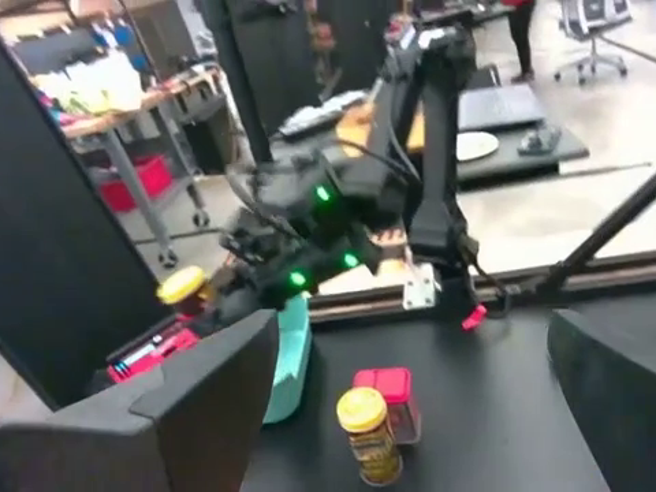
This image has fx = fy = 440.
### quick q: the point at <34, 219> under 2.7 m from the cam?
Yep

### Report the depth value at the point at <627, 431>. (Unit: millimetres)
Estimated at 73 mm.

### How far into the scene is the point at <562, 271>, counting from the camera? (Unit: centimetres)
62.2 cm or so.

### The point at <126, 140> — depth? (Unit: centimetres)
Close to 338.4 cm.

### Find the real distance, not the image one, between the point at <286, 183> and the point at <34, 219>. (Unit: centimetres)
Just about 143.2 cm.

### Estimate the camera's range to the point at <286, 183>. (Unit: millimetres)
Estimated at 428 mm.

